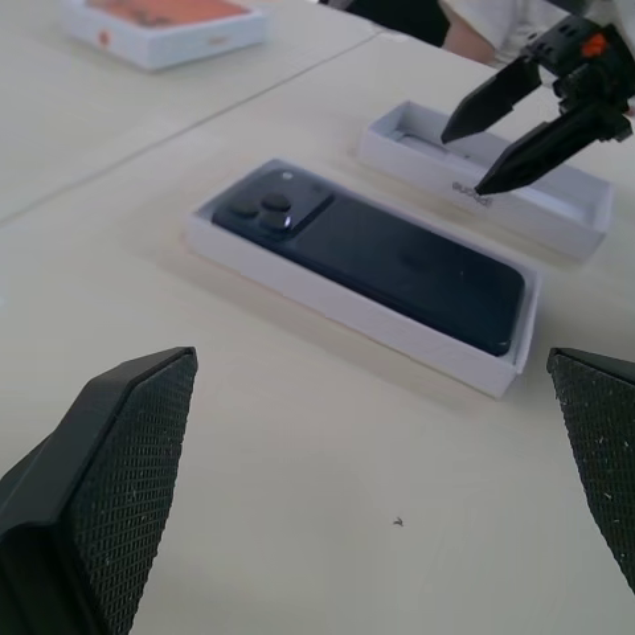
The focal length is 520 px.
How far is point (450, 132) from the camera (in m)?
0.363
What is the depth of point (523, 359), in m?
0.230
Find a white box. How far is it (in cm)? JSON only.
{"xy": [488, 373], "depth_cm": 23.3}
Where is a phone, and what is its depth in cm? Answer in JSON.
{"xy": [445, 285], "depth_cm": 25.2}
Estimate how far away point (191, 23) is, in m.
0.448
